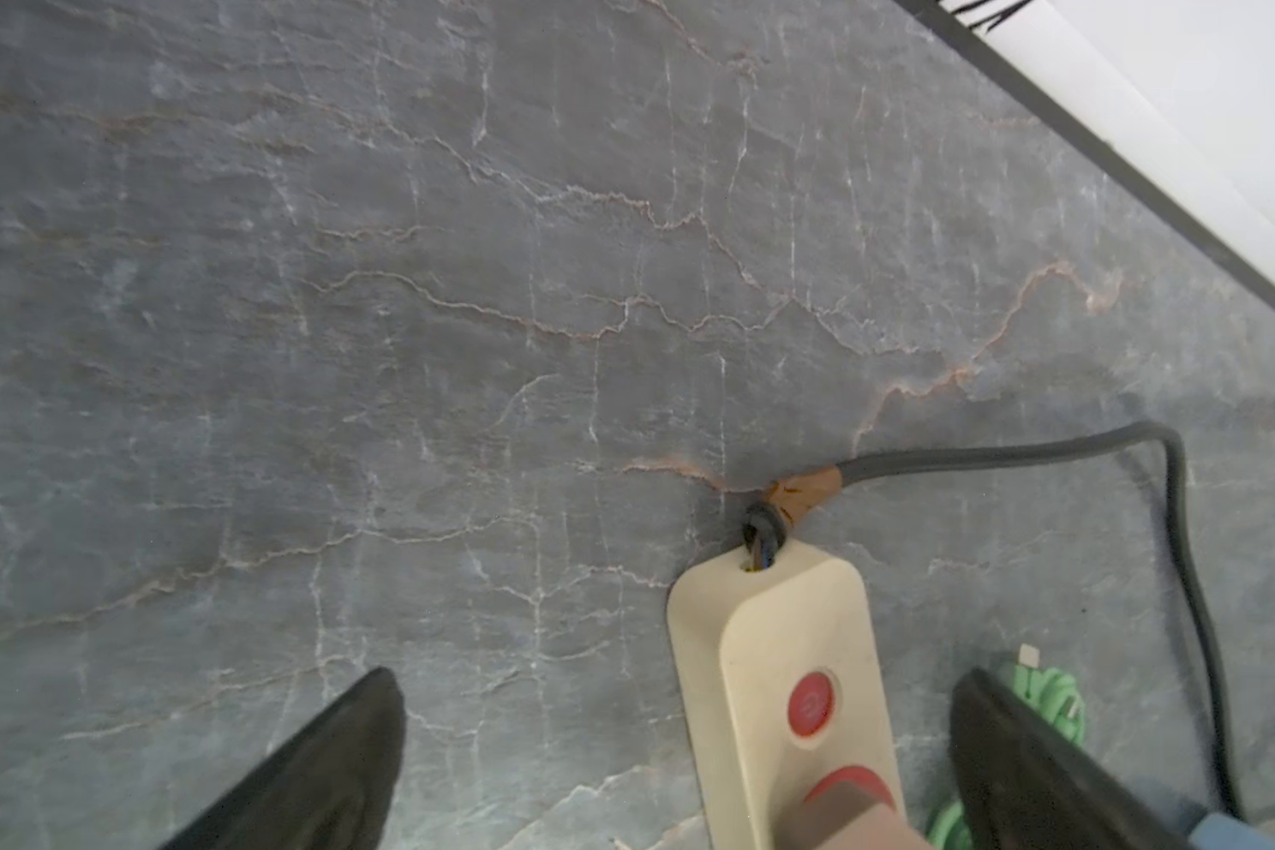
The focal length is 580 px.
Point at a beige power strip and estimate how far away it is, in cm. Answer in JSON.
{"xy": [773, 632], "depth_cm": 14.0}
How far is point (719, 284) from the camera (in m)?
0.171
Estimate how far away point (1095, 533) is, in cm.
25.4
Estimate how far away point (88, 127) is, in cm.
10.9
